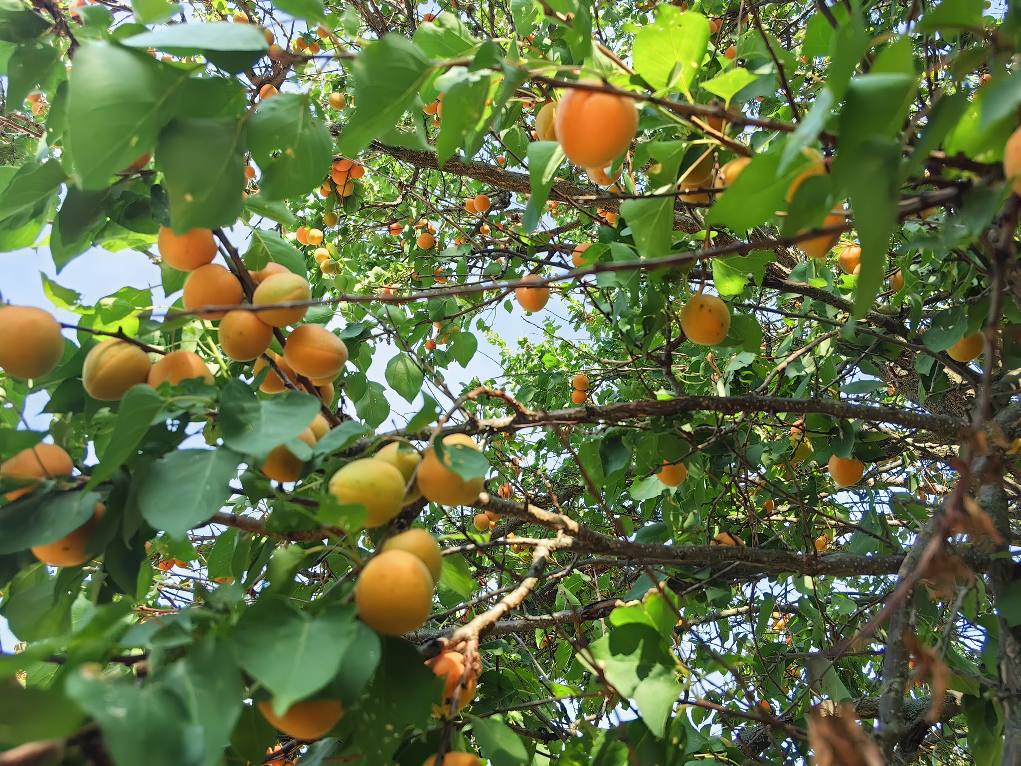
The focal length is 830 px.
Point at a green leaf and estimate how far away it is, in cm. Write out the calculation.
Location: (871, 207)
Endpoints: (863, 315), (871, 138)
Span in the image = √((871 − 863)² + (315 − 138)²) = 177 px
True span ≈ 8.0 cm
Distance from the camera = focal length × true span ÷ span in the image = 830 × 8.0 ÷ 177 = 37.5 cm
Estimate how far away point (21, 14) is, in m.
0.561
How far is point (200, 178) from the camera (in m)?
0.475
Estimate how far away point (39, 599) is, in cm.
53.6
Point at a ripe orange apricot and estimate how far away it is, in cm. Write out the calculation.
Location: (394, 592)
Endpoints: (388, 633), (400, 550)
Span in the image = √((400 − 388)² + (633 − 550)²) = 84 px
True span ≈ 4.3 cm
Distance from the camera = focal length × true span ÷ span in the image = 830 × 4.3 ÷ 84 = 42.5 cm
